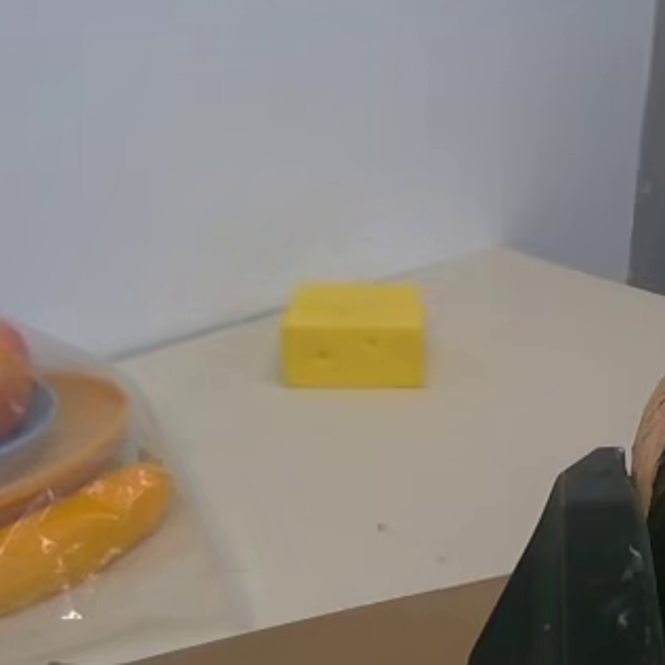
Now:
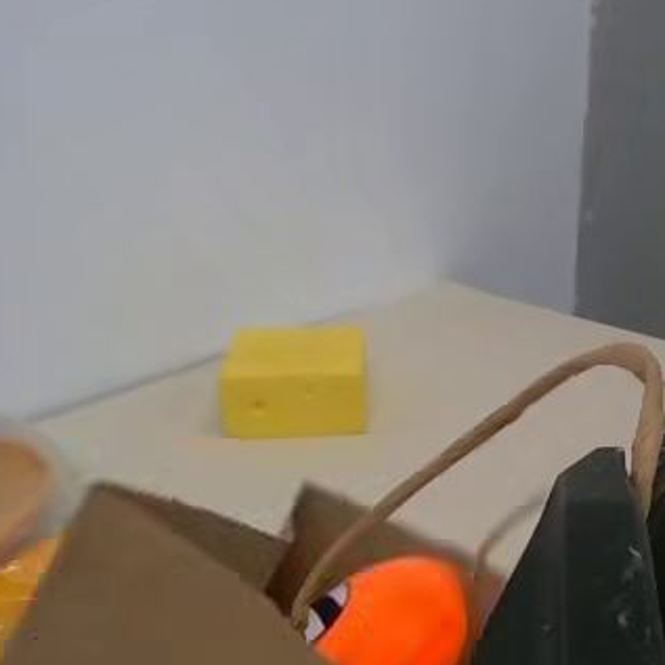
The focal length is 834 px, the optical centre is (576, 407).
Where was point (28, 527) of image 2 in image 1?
[108, 453]
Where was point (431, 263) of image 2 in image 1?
[489, 228]
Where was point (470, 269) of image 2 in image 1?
[527, 237]
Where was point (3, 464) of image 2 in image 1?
[85, 395]
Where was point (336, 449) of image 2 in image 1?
[395, 401]
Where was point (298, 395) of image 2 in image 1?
[361, 346]
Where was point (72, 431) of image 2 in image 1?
[144, 371]
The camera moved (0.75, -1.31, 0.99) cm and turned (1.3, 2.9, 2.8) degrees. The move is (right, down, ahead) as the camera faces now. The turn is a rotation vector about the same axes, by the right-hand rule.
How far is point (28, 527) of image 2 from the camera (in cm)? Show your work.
Match in image 1: (108, 453)
Lens distortion: too large to triangulate
Depth by eye ≈ 39.6 cm
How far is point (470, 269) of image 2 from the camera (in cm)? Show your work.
Match in image 1: (527, 237)
Lens distortion: small
With the camera's turn undone = (527, 237) rotated by (-1.3, -2.9, -2.8) degrees = (477, 260)
Shift in y = 260 - 269 = -9 px, too small to triangulate
Depth by eye ≈ 94.2 cm
